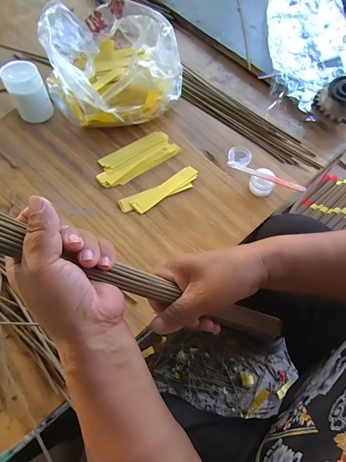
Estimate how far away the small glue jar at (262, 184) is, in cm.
43.8
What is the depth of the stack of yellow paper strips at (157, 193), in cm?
43.6
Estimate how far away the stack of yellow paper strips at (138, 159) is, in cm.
45.4
